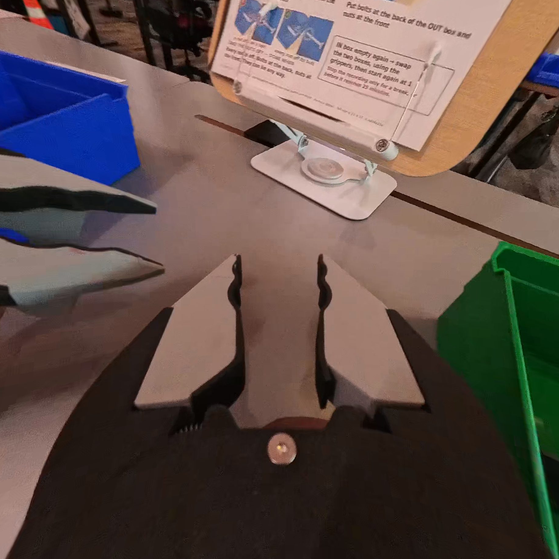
Which of the point at (223, 324) and the point at (49, 156) is the camera farther from?
=> Checking the point at (223, 324) against the point at (49, 156), the farther from the camera turns out to be the point at (49, 156).
the depth at the point at (211, 52)?
=> The z-distance from the camera to the point at (211, 52) is 32.0 cm.
Taking 50 cm as the threshold, is the point at (380, 148) beyond it from the camera?
=> No
What's farther from the viewpoint: the point at (174, 459) or the point at (312, 372)?
=> Of the point at (174, 459) and the point at (312, 372), the more distant from the viewpoint is the point at (312, 372).
